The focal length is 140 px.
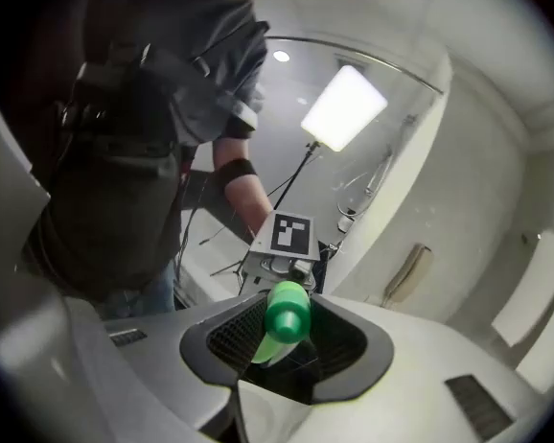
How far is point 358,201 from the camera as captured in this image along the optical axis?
3.008 ft

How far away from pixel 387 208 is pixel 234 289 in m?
1.290

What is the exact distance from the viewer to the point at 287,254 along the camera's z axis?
0.649ft

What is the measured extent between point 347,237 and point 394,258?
0.441 meters

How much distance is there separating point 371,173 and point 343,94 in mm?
558

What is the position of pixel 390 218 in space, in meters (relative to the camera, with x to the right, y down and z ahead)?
(0.384, -0.011, 0.407)

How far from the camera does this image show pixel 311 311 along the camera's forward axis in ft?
0.303

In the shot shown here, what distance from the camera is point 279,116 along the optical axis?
3.908ft

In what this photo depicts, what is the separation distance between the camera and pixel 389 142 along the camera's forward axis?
29.59 inches

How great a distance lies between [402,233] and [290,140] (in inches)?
45.06

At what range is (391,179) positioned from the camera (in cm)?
58.9

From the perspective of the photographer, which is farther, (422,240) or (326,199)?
(326,199)

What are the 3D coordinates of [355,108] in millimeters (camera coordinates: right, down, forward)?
(384, -572, 555)

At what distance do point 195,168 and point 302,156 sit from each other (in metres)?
1.184

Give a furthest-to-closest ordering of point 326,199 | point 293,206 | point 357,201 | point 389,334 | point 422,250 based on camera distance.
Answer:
point 293,206
point 326,199
point 357,201
point 422,250
point 389,334

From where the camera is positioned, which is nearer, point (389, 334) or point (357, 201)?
point (389, 334)

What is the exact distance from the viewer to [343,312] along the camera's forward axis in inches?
2.69

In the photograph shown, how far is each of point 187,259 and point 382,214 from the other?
1.497 meters

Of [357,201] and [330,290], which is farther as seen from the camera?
[357,201]

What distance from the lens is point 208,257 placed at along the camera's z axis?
1347 mm

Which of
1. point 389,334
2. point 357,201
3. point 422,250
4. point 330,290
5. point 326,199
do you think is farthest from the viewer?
point 326,199

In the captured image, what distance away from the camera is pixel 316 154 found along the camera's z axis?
1.086 m

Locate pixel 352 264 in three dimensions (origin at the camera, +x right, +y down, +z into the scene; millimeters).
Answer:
(292, 169, 510)
